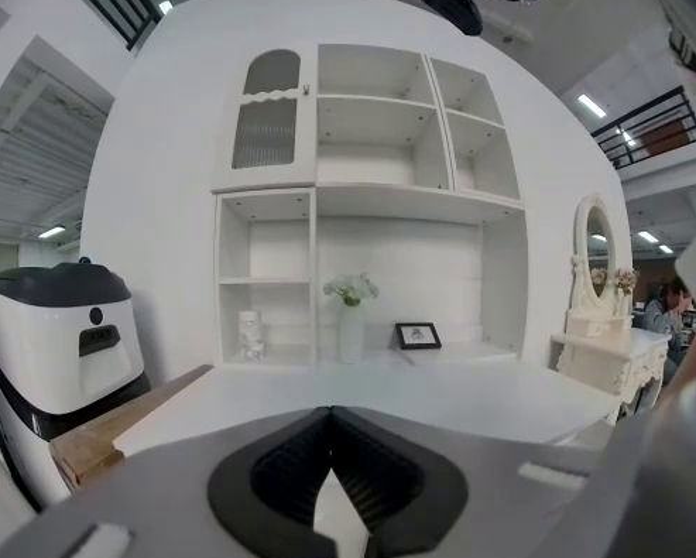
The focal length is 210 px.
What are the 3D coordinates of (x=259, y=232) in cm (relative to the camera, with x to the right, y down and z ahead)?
(-33.9, -18.5, 78.0)

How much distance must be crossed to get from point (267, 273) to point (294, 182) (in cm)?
37.3

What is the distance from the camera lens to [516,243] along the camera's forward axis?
25.92 inches

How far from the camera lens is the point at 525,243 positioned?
614mm

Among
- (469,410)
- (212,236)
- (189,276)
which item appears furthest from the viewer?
(189,276)

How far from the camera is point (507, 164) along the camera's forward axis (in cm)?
65.0

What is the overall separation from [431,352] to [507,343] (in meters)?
0.308

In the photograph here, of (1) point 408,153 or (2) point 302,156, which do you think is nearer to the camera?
(2) point 302,156

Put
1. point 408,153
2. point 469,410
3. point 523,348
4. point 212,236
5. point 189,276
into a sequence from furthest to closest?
point 408,153
point 189,276
point 523,348
point 212,236
point 469,410

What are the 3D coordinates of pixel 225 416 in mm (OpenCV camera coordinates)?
(-220, 244, 300)

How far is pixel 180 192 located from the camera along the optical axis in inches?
29.37

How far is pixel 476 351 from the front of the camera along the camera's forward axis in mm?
668

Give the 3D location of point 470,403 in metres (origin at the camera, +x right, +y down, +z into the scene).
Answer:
(0.259, 0.248, 0.366)

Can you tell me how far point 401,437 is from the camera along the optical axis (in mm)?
68

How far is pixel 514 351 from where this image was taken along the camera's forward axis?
2.071 ft

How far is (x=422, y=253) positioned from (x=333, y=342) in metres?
0.494

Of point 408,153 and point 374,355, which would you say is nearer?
point 374,355

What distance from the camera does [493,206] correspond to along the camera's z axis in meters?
0.634

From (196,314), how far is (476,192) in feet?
3.583

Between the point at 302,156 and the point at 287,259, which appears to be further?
the point at 287,259

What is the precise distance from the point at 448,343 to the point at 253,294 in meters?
0.775

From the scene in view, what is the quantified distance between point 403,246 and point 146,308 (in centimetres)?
115.0

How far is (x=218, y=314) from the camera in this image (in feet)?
1.698
